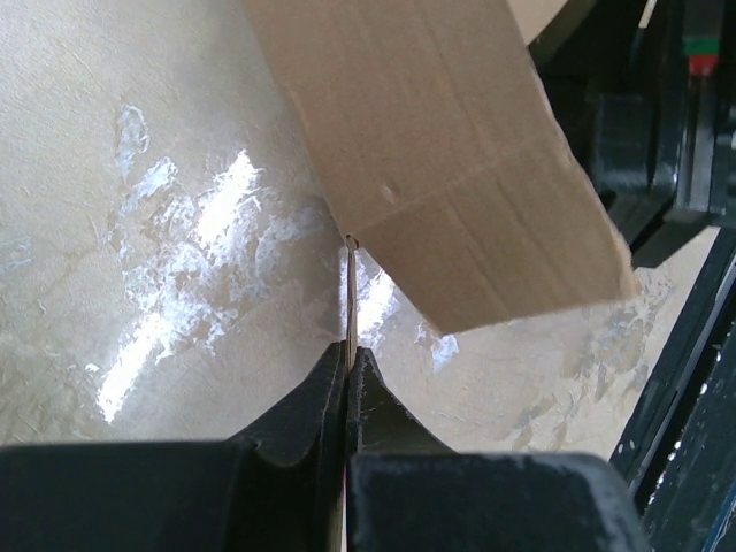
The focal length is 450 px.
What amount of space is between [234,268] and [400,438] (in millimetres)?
161

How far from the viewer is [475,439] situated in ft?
0.846

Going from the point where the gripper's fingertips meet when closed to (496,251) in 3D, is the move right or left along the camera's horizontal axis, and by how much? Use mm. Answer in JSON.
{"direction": "right", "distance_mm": 36}

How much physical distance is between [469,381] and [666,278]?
15.1cm

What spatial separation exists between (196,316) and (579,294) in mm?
174

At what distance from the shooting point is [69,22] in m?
0.192

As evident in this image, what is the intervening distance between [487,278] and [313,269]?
131mm

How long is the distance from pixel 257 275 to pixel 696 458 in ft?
1.019

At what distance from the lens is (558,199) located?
90 millimetres

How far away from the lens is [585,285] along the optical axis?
97 mm

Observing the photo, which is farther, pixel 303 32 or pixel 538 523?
pixel 303 32

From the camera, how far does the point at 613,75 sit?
14.7cm

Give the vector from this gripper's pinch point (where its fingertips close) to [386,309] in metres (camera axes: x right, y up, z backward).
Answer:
(0.014, 0.008, -0.090)

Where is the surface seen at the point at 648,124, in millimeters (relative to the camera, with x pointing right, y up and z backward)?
(64, 36, -104)

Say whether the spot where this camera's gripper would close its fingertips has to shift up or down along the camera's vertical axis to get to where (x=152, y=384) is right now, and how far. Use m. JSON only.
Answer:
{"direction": "down", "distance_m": 0.025}

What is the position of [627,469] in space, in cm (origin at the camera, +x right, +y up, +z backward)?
(16.7, -12.6, -29.4)

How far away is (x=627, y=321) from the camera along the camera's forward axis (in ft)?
0.923

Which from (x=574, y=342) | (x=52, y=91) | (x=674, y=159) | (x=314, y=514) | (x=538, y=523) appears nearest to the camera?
(x=538, y=523)

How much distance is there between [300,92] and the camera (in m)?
0.115

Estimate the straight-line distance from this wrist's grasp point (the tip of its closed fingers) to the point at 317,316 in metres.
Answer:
0.083

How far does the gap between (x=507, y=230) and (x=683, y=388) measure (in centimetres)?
28.1

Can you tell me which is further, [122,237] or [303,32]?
[122,237]

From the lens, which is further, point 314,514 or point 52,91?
point 52,91

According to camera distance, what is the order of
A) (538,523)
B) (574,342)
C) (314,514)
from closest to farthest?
(538,523) < (314,514) < (574,342)

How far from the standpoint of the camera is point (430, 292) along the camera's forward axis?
0.120 metres

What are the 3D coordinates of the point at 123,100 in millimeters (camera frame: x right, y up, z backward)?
(-113, 80, -199)

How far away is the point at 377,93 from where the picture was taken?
10.3cm
